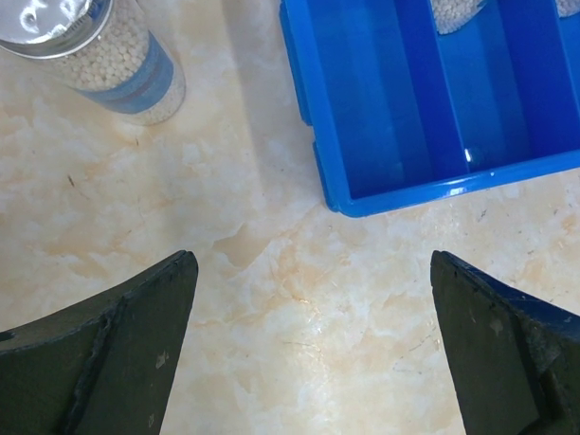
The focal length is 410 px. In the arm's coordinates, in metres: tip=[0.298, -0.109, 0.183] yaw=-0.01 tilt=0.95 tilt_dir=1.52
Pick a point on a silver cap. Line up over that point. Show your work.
Silver cap: pixel (41, 17)
Spot straight below the gripper: (297, 249)
Offset right in the picture ~ -0.106 m
Offset up in the picture ~ 0.093 m
Picture right, in the arm's axes = (cos(yaw), sin(yaw)) = (cos(-0.01), sin(-0.01)) = (1.000, -0.010)
Picture up, in the arm's axes = (-sin(yaw), cos(yaw)) = (0.010, 1.000)
Move = offset right * picture right + offset up * picture up = -0.106 * (1.000, -0.010) + 0.093 * (0.010, 1.000) = (-0.105, 0.094) m
Target = tip + move = (0.298, -0.109) + (-0.105, 0.094) = (0.193, -0.015) m
Distance to move = sqrt((-0.105)**2 + 0.094**2) = 0.141 m
Lined up before moving (within 0.02 m)? 0.141 >= 0.02, so no
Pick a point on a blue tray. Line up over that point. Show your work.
Blue tray: pixel (524, 98)
Spot straight below the gripper: (297, 249)
Offset right in the picture ~ 0.175 m
Offset up in the picture ~ 0.119 m
Picture right, in the arm's axes = (cos(yaw), sin(yaw)) = (cos(-0.01), sin(-0.01)) = (1.000, -0.010)
Picture up, in the arm's axes = (-sin(yaw), cos(yaw)) = (0.010, 1.000)
Move = offset right * picture right + offset up * picture up = 0.175 * (1.000, -0.010) + 0.119 * (0.010, 1.000) = (0.176, 0.117) m
Target = tip + move = (0.298, -0.109) + (0.176, 0.117) = (0.474, 0.008) m
Distance to move = sqrt(0.176**2 + 0.117**2) = 0.211 m
Lined up before moving (within 0.02 m)? 0.211 >= 0.02, so no
